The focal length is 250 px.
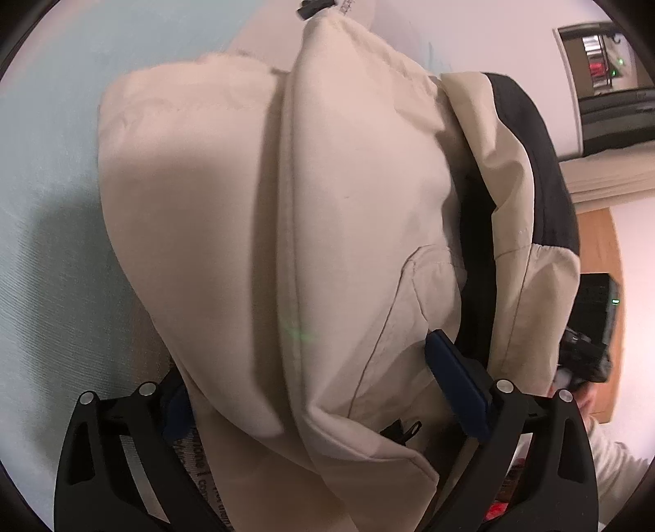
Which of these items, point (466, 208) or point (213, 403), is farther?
point (466, 208)

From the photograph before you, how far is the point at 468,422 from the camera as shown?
2.55 inches

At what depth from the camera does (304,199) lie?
76 mm

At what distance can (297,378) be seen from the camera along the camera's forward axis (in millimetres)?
73

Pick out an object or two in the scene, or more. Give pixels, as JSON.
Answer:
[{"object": "printed white bag", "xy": [205, 487]}, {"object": "pale blue sheet", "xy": [53, 246]}]

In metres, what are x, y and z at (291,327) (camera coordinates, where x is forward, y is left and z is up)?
(0.075, 0.010, -0.017)

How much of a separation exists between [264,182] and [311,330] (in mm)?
52

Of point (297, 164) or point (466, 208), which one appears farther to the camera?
point (466, 208)

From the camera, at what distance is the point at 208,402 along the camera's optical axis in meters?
0.074

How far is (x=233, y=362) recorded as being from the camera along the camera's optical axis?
0.073 m

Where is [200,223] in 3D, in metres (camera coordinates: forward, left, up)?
(0.073, 0.040, 0.015)

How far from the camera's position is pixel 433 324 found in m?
0.111

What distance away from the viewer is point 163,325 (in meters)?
0.068

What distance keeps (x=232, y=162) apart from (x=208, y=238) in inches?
1.12

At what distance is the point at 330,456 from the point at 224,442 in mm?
42

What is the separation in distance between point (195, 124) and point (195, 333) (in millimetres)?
76

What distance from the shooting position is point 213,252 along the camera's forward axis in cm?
7.4

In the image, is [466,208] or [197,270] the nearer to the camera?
[197,270]
